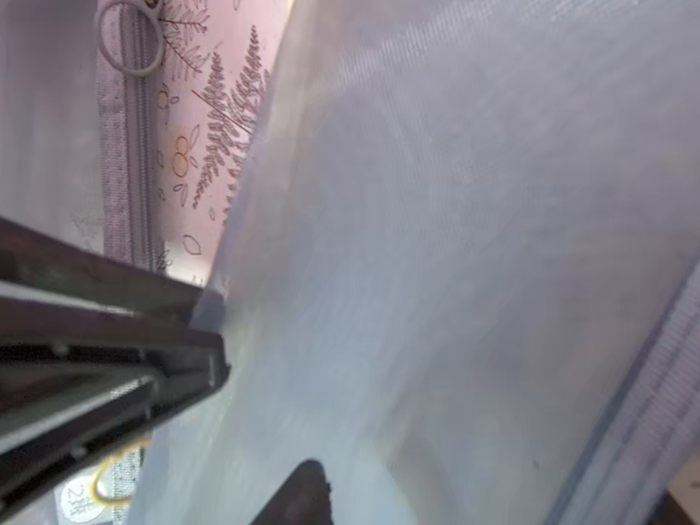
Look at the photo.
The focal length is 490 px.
From this vantage point, how far off is point [519, 73]? Answer: 9.0 centimetres
What's the distance from my viewpoint to point [449, 113]? Answer: 10.2 centimetres
What's the distance from my viewpoint to point [73, 144]? Answer: 23.1 centimetres
How far does the camera sit from point [111, 141]? Answer: 20.7 centimetres
Which has the larger depth value, point [350, 87] or point [226, 217]? Answer: point [226, 217]
